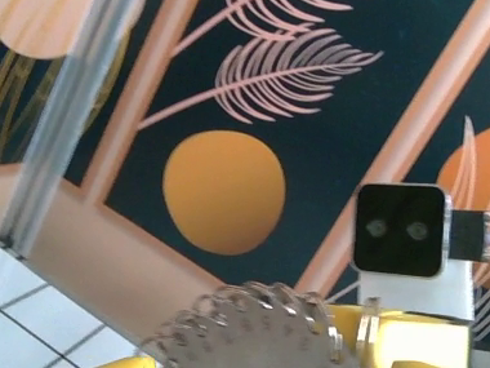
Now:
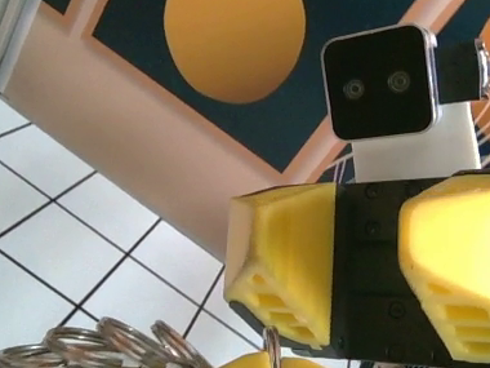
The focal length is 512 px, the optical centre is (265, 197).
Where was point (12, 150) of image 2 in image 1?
[29, 311]
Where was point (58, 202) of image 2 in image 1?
[68, 358]
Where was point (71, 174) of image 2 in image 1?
[81, 330]
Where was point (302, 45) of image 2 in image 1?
[284, 201]
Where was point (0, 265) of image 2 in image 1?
out of view
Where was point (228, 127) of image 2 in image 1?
[224, 276]
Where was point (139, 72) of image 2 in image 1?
[144, 232]
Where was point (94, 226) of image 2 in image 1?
out of view
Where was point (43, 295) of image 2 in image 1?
out of view
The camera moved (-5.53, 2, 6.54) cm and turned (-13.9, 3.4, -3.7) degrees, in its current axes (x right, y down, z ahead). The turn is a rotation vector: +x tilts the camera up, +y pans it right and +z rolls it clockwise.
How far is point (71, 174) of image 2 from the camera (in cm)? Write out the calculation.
Match in image 1: (81, 330)
Lens distortion: small
With the camera's turn undone = (81, 330) rotated by (13.9, -3.4, 3.7) degrees = (48, 192)
Parallax in x = 48 - 71 = -23 px
Pixels from centre = 48 - 265 = -217 px
Depth = (focal length * move right - pixels from centre * move ahead) / parallax = (512 * (-5.53) - (-217) * 6.54) / (-23) = (-2831.36 - (-1419.18)) / (-23) = -1412.18 / (-23) = 61.4 cm
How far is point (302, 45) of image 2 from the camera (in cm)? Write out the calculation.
Match in image 1: (284, 201)
Lens distortion: small
With the camera's turn undone = (284, 201) rotated by (13.9, -3.4, 3.7) degrees = (257, 75)
Parallax in x = 257 - 302 = -45 px
Pixels from centre = 257 - 265 = -8 px
Depth = (focal length * move right - pixels from centre * move ahead) / parallax = (512 * (-5.53) - (-8) * 6.54) / (-45) = (-2831.36 - (-52.32)) / (-45) = -2779.04 / (-45) = 61.8 cm
